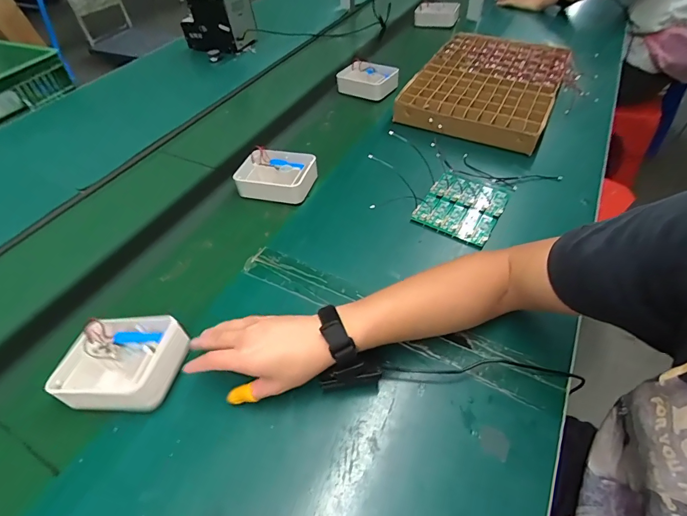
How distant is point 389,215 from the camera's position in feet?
1.977

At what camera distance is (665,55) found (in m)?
1.191

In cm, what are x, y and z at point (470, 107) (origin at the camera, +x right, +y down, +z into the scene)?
(25.0, -29.7, 75.7)

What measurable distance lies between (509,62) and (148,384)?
37.27 inches

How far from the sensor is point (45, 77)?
1.029 meters

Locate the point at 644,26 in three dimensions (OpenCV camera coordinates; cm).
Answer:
(88.6, -67.8, 112.5)

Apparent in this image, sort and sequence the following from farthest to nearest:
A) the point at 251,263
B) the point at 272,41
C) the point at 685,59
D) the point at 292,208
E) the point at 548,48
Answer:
the point at 685,59, the point at 272,41, the point at 548,48, the point at 292,208, the point at 251,263

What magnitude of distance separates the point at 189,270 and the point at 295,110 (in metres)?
0.485

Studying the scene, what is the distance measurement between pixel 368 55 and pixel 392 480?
4.518 ft

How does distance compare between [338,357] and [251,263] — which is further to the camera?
[251,263]

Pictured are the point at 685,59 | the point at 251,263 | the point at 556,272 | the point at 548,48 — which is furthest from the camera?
the point at 685,59

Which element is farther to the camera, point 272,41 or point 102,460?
point 272,41

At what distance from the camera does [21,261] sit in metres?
0.707

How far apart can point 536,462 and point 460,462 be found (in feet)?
0.249

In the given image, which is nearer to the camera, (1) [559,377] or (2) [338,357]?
(2) [338,357]

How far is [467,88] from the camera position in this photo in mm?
797

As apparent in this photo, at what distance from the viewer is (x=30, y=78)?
100.9cm

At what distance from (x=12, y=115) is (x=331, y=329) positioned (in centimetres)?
115.6

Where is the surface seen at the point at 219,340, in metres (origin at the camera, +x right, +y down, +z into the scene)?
(-0.138, 0.092, 0.423)

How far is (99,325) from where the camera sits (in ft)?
1.535

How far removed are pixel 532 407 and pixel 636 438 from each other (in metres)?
0.111

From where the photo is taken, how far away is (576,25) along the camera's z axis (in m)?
1.277

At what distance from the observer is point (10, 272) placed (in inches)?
27.54
